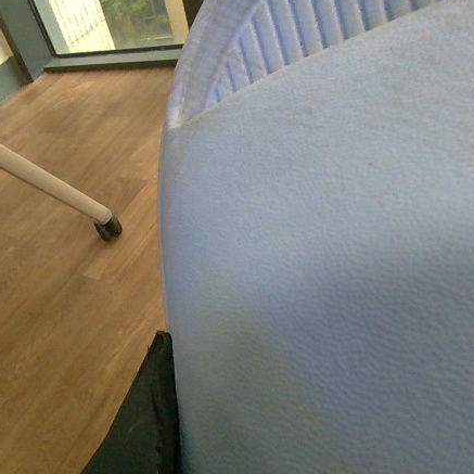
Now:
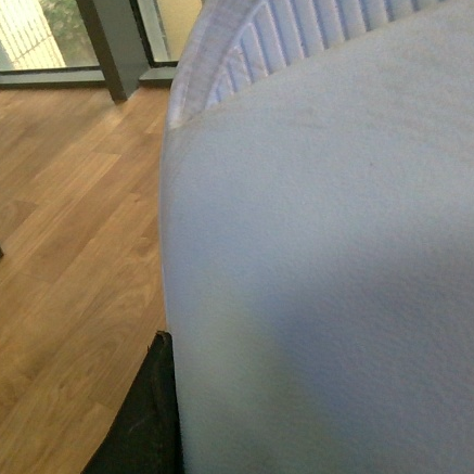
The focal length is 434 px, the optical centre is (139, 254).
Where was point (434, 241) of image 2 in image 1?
moved
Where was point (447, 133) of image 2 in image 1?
moved
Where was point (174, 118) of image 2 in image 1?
on the gripper
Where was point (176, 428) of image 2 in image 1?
on the gripper
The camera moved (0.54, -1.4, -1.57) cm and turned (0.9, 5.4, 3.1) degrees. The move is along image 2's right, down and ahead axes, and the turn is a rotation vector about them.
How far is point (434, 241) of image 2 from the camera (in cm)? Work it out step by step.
Same point in image 1: it moved, so can't triangulate
Depth: about 7.1 cm
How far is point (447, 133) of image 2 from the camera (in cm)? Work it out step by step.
Same point in image 1: it moved, so can't triangulate
Depth: about 7.5 cm
